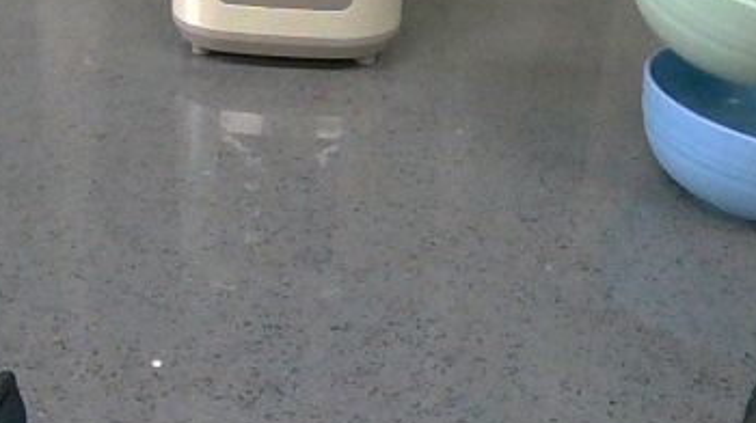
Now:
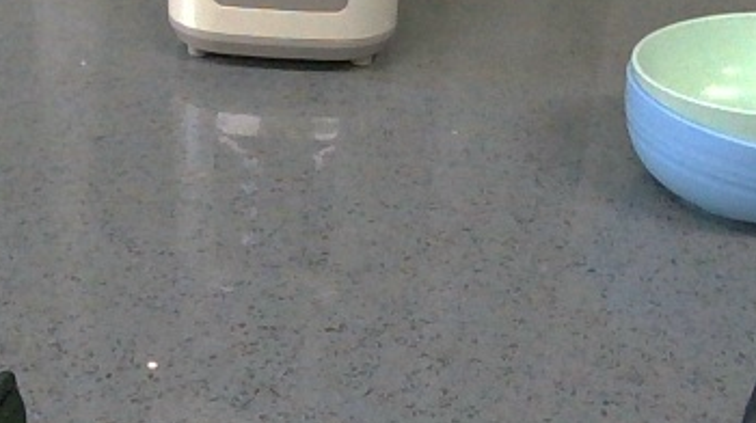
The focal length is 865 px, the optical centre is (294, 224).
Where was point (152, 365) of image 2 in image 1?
[156, 364]
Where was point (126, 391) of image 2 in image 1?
[130, 390]
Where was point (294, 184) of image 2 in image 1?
[299, 183]
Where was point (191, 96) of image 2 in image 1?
[194, 94]
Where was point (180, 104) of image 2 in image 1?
[183, 102]
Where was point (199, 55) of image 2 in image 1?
[203, 53]
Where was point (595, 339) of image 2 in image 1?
[600, 339]
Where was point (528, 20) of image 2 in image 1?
[531, 19]
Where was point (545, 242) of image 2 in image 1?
[550, 242]
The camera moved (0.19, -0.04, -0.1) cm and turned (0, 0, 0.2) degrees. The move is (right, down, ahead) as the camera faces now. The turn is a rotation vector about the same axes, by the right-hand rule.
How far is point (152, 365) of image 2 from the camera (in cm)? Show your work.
Same point in image 1: (156, 364)
Lens distortion: small
Corrected for the turn = (156, 364) rotated by (0, 0, -0.2) degrees = (156, 364)
Disparity in x = 156 - 152 = 4 px, too small to triangulate
Depth ≈ 31.8 cm
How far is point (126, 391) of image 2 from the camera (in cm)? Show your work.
Same point in image 1: (130, 390)
Lens distortion: small
Corrected for the turn = (130, 390) rotated by (0, 0, -0.2) degrees = (131, 391)
Disparity in x = 131 - 126 = 5 px, too small to triangulate
Depth ≈ 30.5 cm
